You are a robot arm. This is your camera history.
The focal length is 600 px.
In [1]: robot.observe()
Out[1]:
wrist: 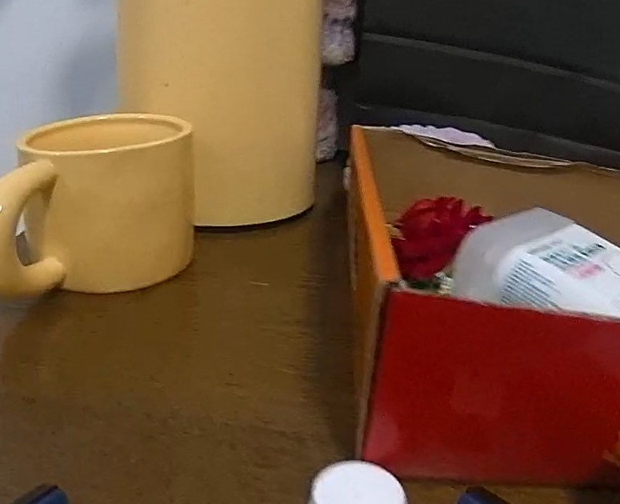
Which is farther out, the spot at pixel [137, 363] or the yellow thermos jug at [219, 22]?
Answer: yellow thermos jug at [219, 22]
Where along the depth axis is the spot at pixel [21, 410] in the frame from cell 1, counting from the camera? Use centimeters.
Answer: 20.2
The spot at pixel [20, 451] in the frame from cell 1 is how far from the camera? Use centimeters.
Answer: 18.3
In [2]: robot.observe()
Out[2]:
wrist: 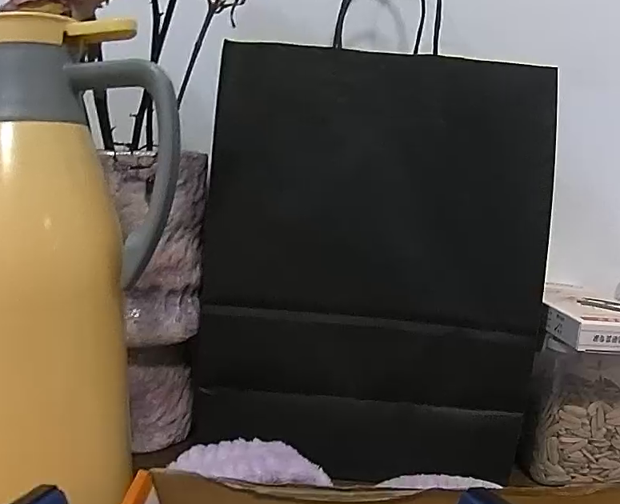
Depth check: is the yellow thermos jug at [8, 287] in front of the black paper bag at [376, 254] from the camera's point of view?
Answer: Yes
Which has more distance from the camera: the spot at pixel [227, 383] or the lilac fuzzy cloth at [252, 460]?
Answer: spot at pixel [227, 383]
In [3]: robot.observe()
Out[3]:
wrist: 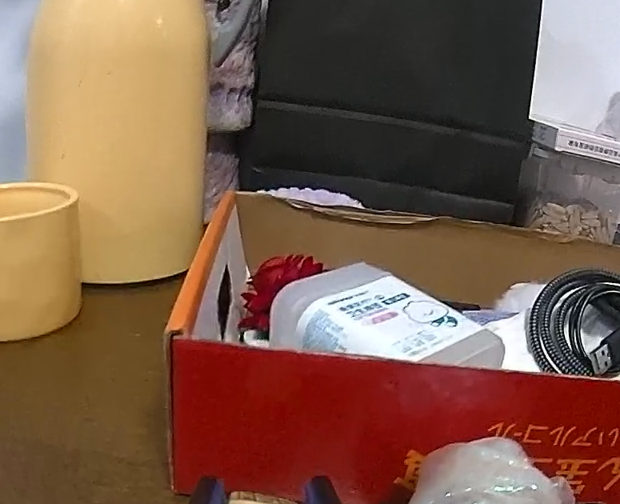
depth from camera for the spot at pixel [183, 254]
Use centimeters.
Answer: 43.4
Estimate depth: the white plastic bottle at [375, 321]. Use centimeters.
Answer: 23.1
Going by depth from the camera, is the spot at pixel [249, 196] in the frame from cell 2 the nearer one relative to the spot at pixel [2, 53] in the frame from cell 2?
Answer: No
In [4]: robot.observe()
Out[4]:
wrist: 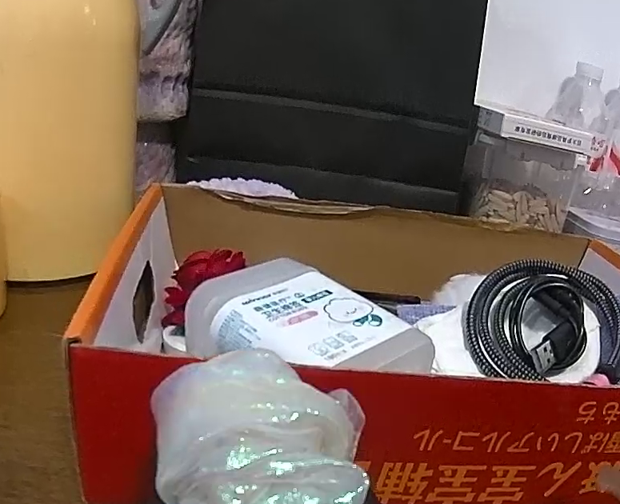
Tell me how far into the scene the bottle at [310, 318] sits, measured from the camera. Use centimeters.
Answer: 22.1
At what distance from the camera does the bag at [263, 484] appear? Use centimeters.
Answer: 11.1
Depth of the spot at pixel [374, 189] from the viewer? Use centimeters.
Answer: 54.3
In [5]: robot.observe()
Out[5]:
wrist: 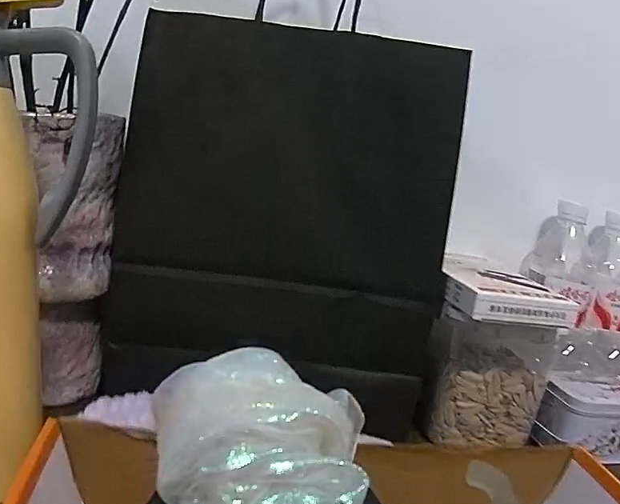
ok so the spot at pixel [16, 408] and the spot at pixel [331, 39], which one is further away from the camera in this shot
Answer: spot at pixel [331, 39]
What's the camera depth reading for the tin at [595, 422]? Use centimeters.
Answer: 47.1
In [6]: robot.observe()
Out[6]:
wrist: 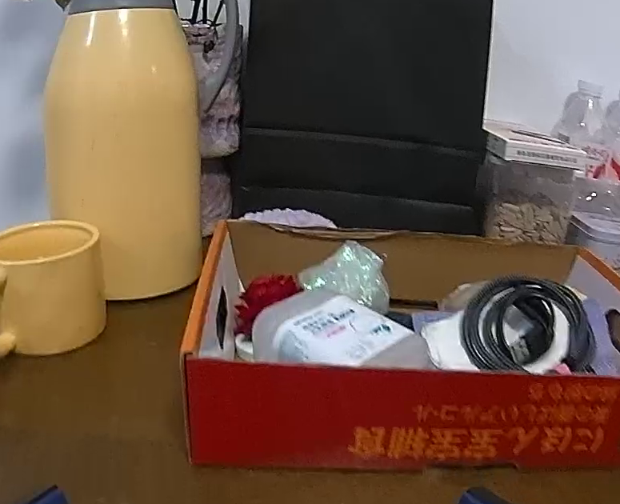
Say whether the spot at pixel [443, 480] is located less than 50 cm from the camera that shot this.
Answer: Yes
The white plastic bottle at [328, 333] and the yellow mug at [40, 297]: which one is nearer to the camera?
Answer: white plastic bottle
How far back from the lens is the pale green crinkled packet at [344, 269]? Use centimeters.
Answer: 41.1
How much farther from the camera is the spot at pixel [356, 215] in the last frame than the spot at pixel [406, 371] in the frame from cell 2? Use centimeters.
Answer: 21.4
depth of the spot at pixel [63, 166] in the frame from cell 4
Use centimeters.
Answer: 36.4
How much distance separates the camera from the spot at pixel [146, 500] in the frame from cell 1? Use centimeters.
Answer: 17.0
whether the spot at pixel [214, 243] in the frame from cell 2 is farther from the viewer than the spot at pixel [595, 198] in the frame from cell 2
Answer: No
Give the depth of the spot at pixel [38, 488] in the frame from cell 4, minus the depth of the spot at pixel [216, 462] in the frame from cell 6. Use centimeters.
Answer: -10.3
